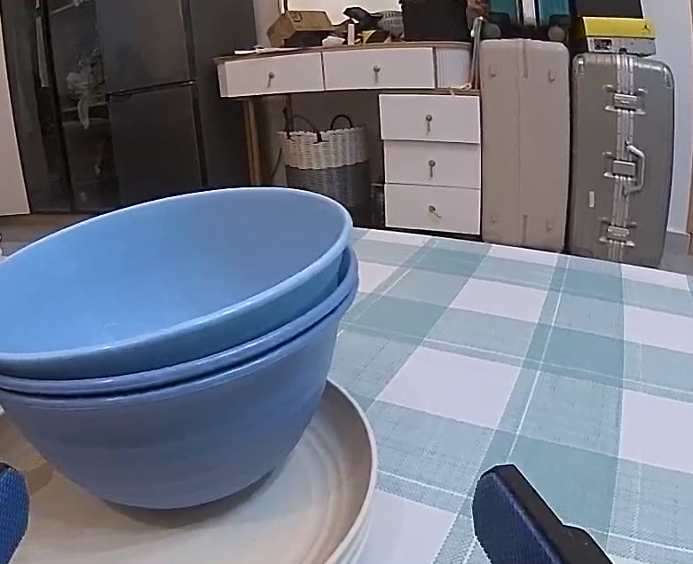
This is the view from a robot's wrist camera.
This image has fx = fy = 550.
Checking: how far is the spot at pixel <541, 317> from my camera right now?
Approximately 0.47 metres.
Checking: how far is the spot at pixel <45, 137> from my camera right now?
Approximately 2.92 metres.
Checking: how far is the spot at pixel <484, 336> from my camera right now?
Approximately 0.45 metres.
Checking: how far is the spot at pixel <107, 184> from my camera right now?
Approximately 2.86 metres.
